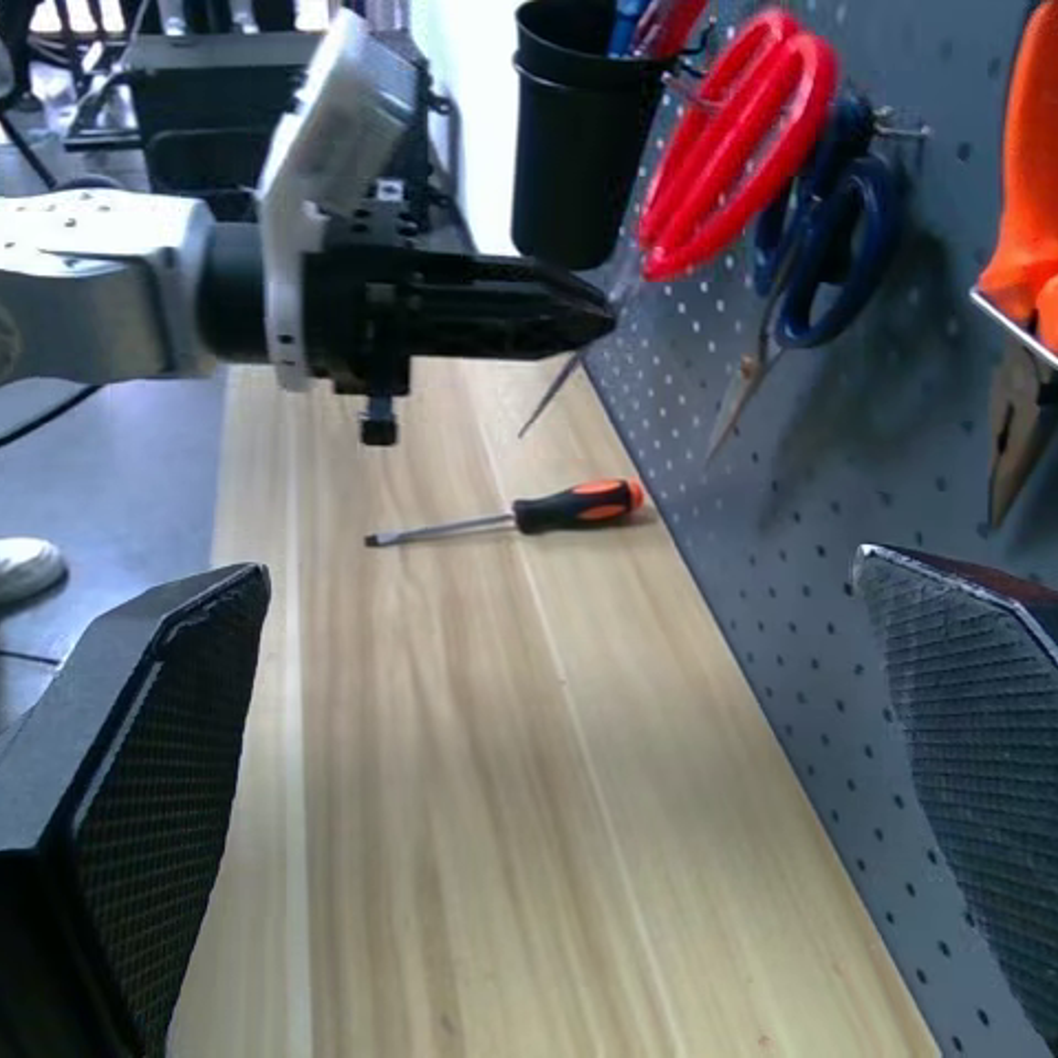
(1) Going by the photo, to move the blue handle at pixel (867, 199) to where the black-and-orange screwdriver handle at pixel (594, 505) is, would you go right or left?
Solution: left
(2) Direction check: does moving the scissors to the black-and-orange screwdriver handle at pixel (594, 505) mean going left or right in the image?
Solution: left
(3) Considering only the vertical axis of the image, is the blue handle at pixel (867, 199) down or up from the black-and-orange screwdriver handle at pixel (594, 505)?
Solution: up
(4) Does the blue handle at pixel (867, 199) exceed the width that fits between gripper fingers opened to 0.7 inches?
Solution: yes
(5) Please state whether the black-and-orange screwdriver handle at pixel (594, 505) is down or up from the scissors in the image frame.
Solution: down
